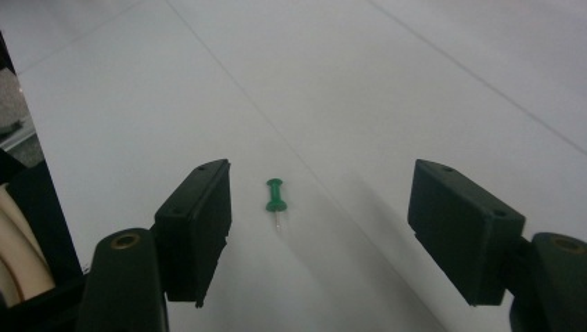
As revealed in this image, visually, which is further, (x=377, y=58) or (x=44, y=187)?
(x=44, y=187)

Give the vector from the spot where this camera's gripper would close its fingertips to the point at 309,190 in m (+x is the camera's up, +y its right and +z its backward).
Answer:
(-0.002, -0.001, -0.025)

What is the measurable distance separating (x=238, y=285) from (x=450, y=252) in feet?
0.275

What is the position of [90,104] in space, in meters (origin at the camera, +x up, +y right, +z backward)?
(0.037, -0.121, -0.179)

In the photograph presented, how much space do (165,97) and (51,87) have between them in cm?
8.2

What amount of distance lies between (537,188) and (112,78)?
23.1 cm

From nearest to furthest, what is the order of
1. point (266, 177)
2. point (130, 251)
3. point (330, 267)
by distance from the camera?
point (130, 251), point (330, 267), point (266, 177)

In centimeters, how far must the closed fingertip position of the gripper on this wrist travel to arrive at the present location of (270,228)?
3.4

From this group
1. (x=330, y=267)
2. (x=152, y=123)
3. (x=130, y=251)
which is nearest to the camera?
(x=130, y=251)

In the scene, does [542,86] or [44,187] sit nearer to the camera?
[542,86]

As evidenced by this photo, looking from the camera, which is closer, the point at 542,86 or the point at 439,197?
the point at 439,197

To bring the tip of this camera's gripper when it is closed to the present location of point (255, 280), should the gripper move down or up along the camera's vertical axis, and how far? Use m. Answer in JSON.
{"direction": "down", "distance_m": 0.039}

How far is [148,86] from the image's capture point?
7.01 inches

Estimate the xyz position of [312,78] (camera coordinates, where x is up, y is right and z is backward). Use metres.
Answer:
(0.048, 0.011, -0.163)

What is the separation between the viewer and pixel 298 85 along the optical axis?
16.3 cm

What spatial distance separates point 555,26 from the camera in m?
0.152

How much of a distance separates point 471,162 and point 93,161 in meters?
0.189

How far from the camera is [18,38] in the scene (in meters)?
0.214

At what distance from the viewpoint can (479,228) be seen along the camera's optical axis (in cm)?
6.8

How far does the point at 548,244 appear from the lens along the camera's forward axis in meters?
0.063

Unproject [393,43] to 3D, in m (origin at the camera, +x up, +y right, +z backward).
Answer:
(0.068, 0.056, -0.164)

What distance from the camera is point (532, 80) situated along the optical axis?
0.467 ft

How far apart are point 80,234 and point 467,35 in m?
0.222

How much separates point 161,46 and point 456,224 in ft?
0.631

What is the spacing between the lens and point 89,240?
144 millimetres

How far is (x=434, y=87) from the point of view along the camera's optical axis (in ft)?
0.491

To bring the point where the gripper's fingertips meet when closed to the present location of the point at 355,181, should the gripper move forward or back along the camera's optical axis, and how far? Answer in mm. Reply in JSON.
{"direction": "forward", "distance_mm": 24}
